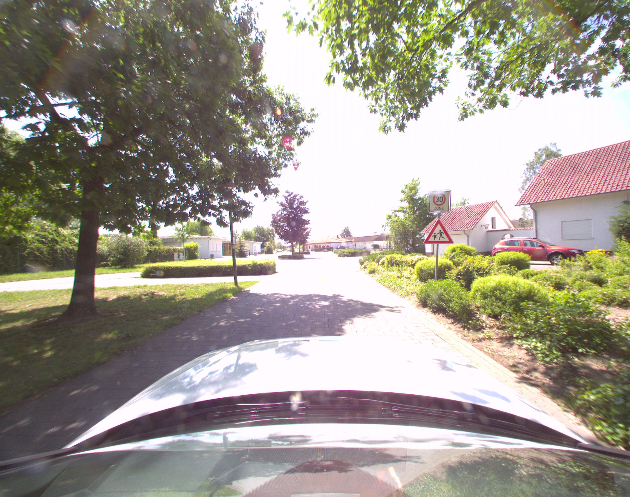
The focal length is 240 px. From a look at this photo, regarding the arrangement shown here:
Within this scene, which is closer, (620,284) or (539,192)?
(620,284)

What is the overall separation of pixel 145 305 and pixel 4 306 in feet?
12.9

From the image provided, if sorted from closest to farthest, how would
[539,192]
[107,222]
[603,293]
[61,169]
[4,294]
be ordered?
[61,169] → [603,293] → [107,222] → [4,294] → [539,192]

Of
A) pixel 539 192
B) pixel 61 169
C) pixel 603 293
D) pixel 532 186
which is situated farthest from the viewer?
pixel 532 186

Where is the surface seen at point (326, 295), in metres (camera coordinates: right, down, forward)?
(0.21, 1.48, 7.31)

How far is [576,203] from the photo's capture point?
16.3m

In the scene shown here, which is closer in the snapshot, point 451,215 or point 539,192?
point 539,192

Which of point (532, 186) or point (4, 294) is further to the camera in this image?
point (532, 186)

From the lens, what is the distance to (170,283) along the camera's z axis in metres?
10.4

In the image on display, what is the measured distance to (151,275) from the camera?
12406mm

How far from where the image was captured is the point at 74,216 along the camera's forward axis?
655 cm

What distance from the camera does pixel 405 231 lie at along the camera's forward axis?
90.6 feet

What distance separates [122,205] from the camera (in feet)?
20.6

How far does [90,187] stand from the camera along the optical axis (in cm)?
642

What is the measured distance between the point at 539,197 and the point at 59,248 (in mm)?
34992

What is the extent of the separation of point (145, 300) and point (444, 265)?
9.77m

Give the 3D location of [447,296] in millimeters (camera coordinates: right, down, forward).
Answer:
(2544, 975, 4672)

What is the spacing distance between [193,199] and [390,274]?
27.3 ft

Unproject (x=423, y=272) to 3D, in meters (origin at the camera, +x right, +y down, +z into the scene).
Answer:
(3.66, 0.89, 8.30)

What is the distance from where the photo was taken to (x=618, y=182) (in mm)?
14760

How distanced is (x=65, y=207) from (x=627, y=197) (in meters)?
26.6

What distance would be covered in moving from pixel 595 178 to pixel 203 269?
26.5 meters

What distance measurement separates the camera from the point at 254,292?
860 centimetres
